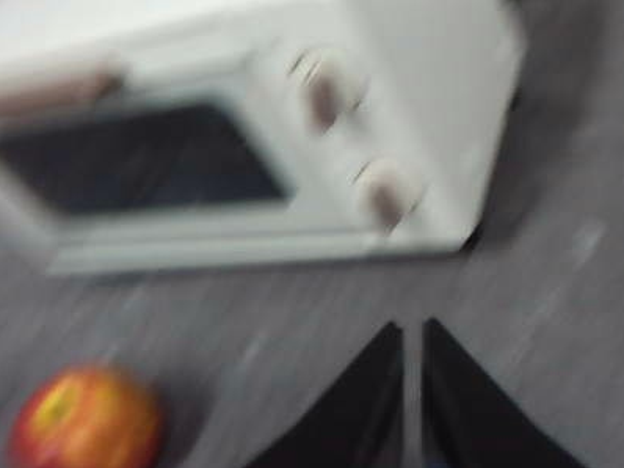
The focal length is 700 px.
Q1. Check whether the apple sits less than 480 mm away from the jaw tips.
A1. Yes.

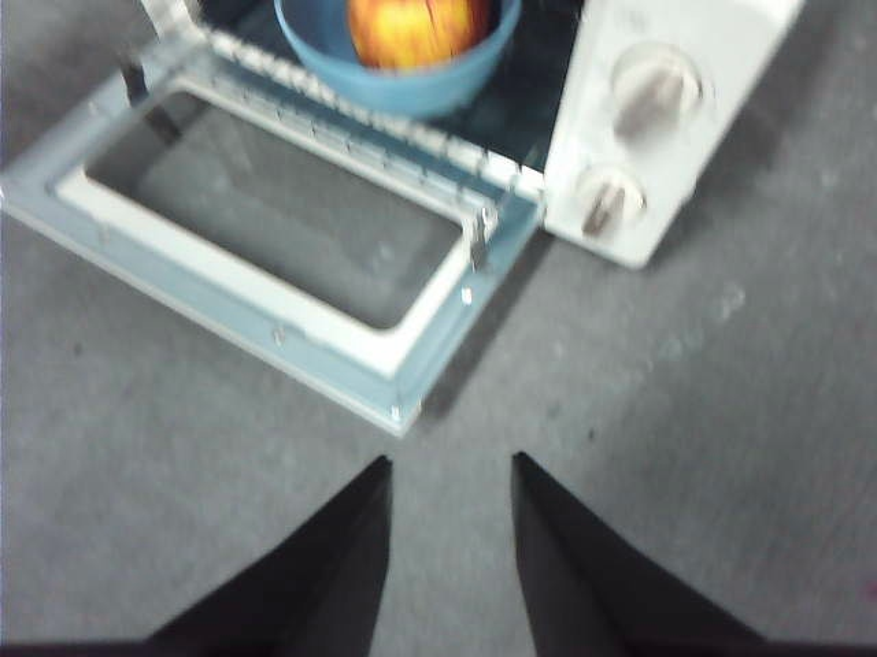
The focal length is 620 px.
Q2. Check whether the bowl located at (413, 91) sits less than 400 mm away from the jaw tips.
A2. Yes.

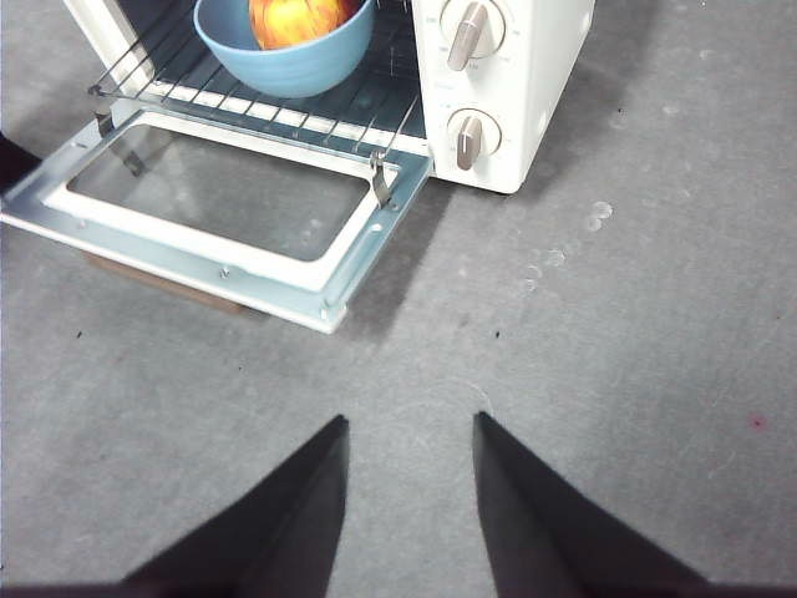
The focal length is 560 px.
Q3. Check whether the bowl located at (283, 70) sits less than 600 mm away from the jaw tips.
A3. Yes.

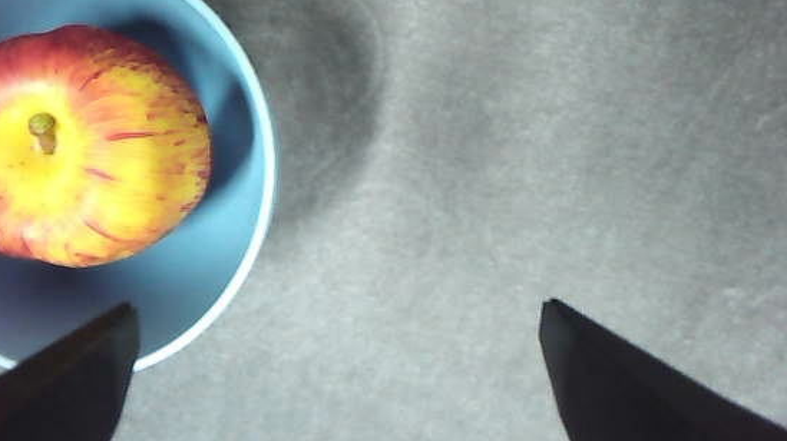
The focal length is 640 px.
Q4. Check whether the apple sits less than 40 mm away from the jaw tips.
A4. No.

